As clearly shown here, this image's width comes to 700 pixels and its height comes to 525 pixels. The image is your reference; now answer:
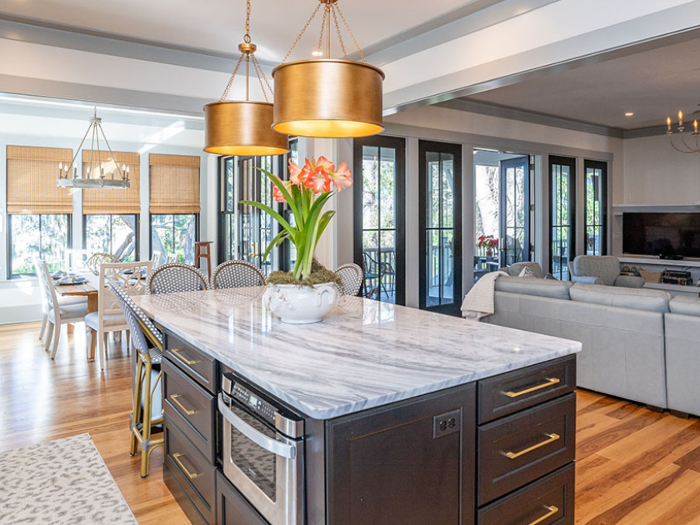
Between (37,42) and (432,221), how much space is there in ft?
13.3

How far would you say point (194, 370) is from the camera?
7.25 feet

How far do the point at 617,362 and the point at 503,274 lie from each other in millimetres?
1300

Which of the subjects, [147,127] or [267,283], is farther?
[147,127]

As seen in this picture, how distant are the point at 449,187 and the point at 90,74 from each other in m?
3.81

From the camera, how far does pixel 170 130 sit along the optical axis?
8.01 meters

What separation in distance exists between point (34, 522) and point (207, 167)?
6595mm

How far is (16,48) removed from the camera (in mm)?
4316

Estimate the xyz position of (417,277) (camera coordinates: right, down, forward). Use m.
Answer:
(0.79, 0.17, 6.31)

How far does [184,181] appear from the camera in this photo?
8503 mm

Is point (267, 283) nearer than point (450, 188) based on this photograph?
Yes

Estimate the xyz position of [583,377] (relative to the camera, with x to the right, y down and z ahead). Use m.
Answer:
(1.76, 0.86, 4.02)

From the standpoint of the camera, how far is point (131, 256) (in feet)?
27.1

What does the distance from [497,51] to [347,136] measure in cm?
204

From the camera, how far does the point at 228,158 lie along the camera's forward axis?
303 inches

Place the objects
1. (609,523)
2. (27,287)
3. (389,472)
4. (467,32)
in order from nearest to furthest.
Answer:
(389,472) → (609,523) → (467,32) → (27,287)

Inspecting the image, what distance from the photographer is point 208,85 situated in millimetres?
5137

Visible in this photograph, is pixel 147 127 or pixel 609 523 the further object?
pixel 147 127

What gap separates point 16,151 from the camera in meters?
7.31

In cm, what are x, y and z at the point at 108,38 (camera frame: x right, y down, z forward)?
(-194, -181, 465)

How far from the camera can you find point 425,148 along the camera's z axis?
625cm

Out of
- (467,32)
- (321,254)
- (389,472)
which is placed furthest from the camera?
(321,254)

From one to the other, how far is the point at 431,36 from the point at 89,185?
396 centimetres
